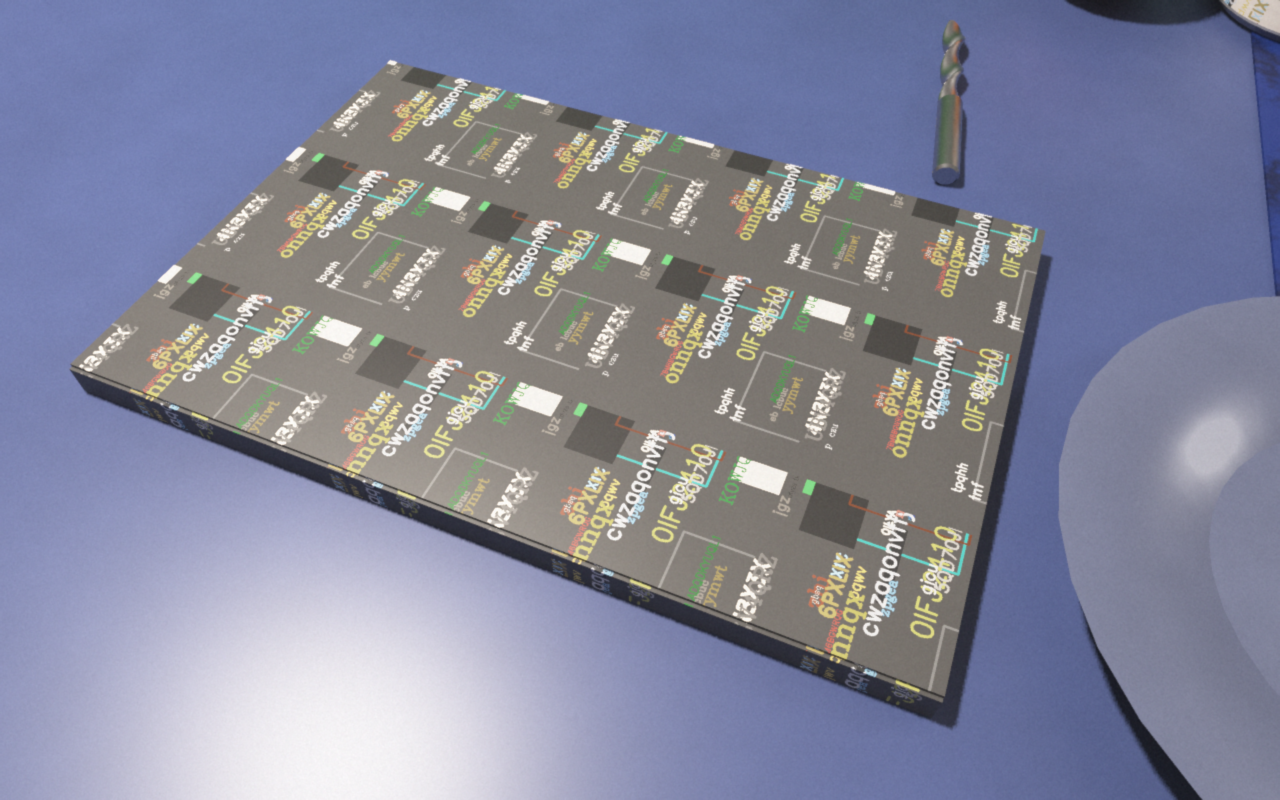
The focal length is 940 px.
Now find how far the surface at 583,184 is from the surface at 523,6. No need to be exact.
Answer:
Close to 130 mm.
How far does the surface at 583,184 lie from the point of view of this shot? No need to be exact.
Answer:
The surface at 583,184 sits about 299 mm away.
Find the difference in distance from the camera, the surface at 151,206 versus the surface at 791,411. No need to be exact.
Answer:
62 mm, approximately.
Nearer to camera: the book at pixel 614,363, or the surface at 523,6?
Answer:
That's the book at pixel 614,363.
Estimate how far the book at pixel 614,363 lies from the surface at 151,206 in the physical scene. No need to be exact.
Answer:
Approximately 168 mm.
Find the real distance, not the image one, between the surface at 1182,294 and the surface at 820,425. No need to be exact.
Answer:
Just about 132 mm.
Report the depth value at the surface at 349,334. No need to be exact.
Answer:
Roughly 257 mm.
